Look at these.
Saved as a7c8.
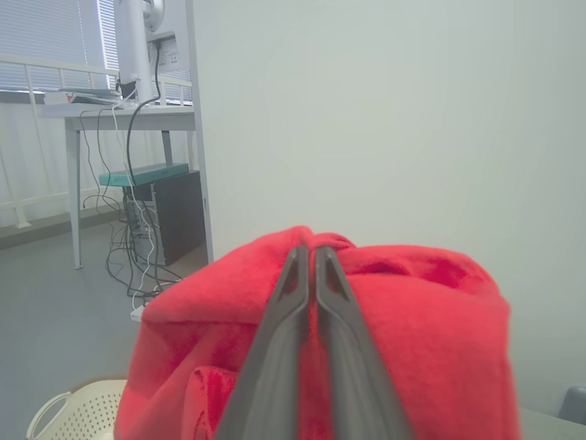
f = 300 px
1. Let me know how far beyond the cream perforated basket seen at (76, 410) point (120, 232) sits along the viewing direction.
153 cm.
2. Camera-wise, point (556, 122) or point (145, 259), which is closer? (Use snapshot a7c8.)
Point (556, 122).
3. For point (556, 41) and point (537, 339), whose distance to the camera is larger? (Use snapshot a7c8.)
Point (537, 339).
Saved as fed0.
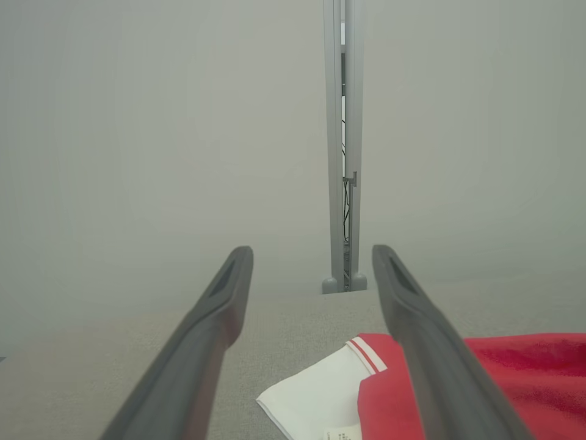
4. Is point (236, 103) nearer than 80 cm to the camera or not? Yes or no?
Yes.
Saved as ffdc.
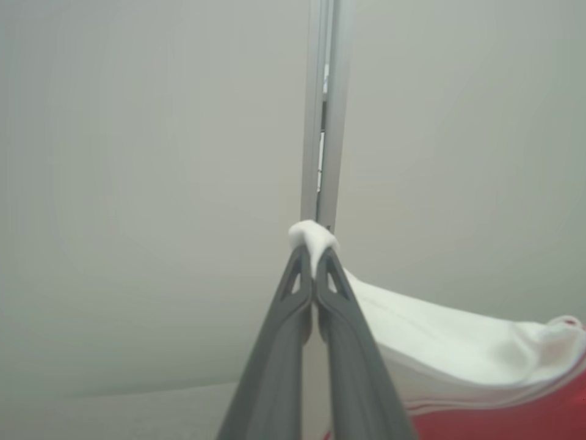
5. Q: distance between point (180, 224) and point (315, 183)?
26 cm.
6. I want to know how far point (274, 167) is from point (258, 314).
31 cm.
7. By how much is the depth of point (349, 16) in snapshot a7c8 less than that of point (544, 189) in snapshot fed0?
9 cm.
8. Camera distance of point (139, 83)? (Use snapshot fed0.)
60 cm.
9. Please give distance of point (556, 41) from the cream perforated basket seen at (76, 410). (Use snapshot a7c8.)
118 cm.
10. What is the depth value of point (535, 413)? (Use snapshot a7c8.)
34 cm.
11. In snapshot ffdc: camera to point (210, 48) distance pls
50 cm.
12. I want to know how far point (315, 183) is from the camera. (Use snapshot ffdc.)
59 cm.
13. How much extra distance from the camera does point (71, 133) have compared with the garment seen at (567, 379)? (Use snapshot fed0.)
44 cm.
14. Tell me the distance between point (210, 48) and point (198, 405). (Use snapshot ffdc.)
52 cm.
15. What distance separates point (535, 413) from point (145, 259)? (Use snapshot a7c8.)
175 cm.
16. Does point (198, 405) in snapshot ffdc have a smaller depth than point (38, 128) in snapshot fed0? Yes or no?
Yes.
